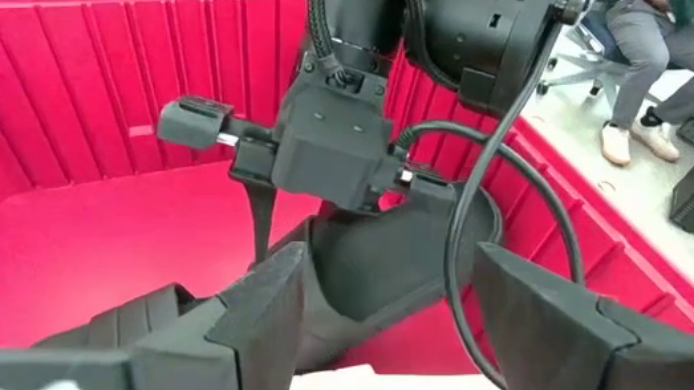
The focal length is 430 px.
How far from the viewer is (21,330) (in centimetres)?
34.8

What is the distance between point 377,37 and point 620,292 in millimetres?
192

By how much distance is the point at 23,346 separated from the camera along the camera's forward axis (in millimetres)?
341

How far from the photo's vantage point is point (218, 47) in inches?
15.53

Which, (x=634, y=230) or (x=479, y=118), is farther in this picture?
(x=479, y=118)

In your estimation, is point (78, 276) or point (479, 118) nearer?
point (479, 118)

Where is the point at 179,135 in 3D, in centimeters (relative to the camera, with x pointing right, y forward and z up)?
(-9.4, 24.3, 3.3)

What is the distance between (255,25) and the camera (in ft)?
1.288

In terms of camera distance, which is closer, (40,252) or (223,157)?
(40,252)

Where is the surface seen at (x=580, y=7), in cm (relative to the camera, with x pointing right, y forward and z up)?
(10.6, 19.2, 8.5)

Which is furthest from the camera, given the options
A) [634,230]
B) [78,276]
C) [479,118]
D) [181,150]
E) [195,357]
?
[181,150]

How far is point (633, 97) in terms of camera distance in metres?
1.901

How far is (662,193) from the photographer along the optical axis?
1.888m

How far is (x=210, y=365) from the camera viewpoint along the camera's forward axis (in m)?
0.051

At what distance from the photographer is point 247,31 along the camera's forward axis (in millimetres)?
394

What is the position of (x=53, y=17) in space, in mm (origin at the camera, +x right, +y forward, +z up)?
(-229, 331, 139)

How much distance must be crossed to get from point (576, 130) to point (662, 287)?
218.8cm

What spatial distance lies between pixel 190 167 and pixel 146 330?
8.84 inches

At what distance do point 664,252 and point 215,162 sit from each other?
16.65 inches

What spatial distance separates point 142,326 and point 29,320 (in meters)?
0.126

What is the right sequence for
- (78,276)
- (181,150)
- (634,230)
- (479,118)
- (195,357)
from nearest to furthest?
(195,357) < (634,230) < (479,118) < (78,276) < (181,150)

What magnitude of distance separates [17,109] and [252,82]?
0.206m

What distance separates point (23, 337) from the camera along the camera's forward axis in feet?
1.133
